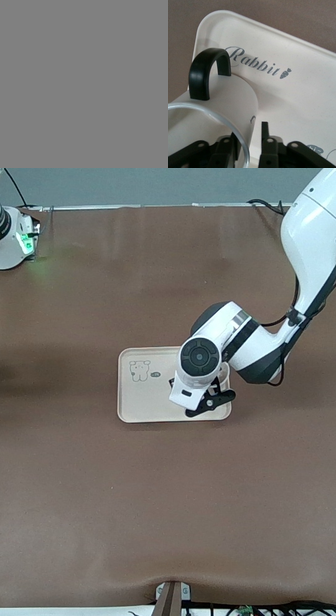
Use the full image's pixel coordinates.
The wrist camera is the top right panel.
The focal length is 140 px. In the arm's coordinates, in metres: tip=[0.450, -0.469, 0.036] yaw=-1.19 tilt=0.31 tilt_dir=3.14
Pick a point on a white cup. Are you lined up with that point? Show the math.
White cup: at (215, 105)
Where the gripper would land: (256, 114)
Offset right in the image ≈ -0.021 m
Offset up in the image ≈ 0.058 m
Image right, in the arm's axes = (cos(yaw), sin(yaw)) = (cos(-1.19), sin(-1.19)) = (0.372, -0.928)
Image up, in the arm's axes = (-sin(yaw), cos(yaw)) = (0.928, 0.372)
Move = offset right * image right + offset up * image up = -0.021 * (0.372, -0.928) + 0.058 * (0.928, 0.372) = (0.046, 0.041) m
Goal = tip + move = (0.450, -0.469) + (0.046, 0.041) = (0.496, -0.428) m
Distance to move = sqrt(0.046^2 + 0.041^2) = 0.062 m
Lined up (within 0.02 m)? 0.062 >= 0.02, so no
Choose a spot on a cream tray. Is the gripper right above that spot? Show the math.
Cream tray: at (318, 94)
Where the gripper would land: (256, 114)
Offset right in the image ≈ 0.081 m
Offset up in the image ≈ 0.035 m
Image right, in the arm's axes = (cos(yaw), sin(yaw)) = (cos(-1.19), sin(-1.19)) = (0.372, -0.928)
Image up, in the arm's axes = (-sin(yaw), cos(yaw)) = (0.928, 0.372)
Move = offset right * image right + offset up * image up = 0.081 * (0.372, -0.928) + 0.035 * (0.928, 0.372) = (0.063, -0.062) m
Goal = tip + move = (0.450, -0.469) + (0.063, -0.062) = (0.513, -0.531) m
Distance to move = sqrt(0.063^2 + (-0.062)^2) = 0.088 m
Lined up (within 0.02 m)? 0.088 >= 0.02, so no
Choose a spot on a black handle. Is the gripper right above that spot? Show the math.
Black handle: at (207, 74)
Where the gripper would land: (256, 114)
Offset right in the image ≈ -0.026 m
Offset up in the image ≈ 0.083 m
Image right, in the arm's axes = (cos(yaw), sin(yaw)) = (cos(-1.19), sin(-1.19)) = (0.372, -0.928)
Image up, in the arm's axes = (-sin(yaw), cos(yaw)) = (0.928, 0.372)
Move = offset right * image right + offset up * image up = -0.026 * (0.372, -0.928) + 0.083 * (0.928, 0.372) = (0.067, 0.055) m
Goal = tip + move = (0.450, -0.469) + (0.067, 0.055) = (0.517, -0.414) m
Distance to move = sqrt(0.067^2 + 0.055^2) = 0.087 m
Lined up (within 0.02 m)? 0.087 >= 0.02, so no
